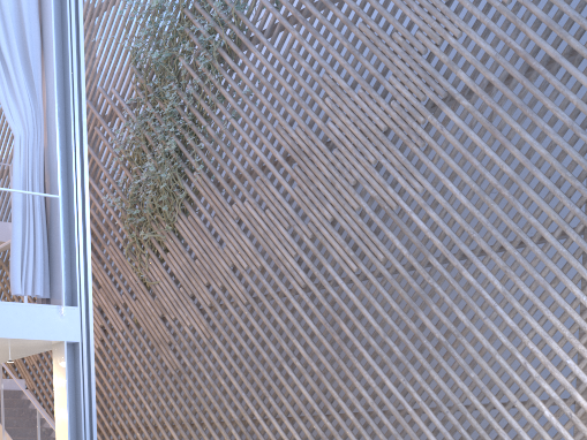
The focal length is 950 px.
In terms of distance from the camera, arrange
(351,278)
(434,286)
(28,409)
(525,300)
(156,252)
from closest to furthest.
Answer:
(525,300), (434,286), (351,278), (156,252), (28,409)

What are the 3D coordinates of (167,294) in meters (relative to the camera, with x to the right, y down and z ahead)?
(-0.88, 0.48, 7.11)

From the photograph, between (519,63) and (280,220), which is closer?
(280,220)

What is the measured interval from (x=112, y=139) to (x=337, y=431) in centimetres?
328

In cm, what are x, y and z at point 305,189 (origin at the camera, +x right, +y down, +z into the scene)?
(6, -16, 624)

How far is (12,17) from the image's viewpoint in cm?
507

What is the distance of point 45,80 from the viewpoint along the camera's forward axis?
504cm

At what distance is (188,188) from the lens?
23.3 feet

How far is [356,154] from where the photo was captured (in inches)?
235

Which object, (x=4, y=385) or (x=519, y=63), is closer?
(x=519, y=63)

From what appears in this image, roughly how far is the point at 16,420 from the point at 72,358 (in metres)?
3.48

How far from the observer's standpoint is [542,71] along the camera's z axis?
520cm

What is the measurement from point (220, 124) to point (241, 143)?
0.20 metres

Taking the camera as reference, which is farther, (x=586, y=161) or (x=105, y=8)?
(x=105, y=8)

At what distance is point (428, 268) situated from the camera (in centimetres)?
707

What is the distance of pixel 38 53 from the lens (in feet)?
16.6

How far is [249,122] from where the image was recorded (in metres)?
6.70

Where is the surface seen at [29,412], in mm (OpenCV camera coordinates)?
(-2253, 1513, 8137)

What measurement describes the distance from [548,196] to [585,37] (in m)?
1.61

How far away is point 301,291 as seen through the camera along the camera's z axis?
6.13 metres

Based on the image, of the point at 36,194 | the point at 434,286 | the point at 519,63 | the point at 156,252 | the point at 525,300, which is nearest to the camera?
the point at 36,194

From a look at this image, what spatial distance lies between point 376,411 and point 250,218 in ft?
5.40

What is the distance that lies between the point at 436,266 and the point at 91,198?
3473 millimetres
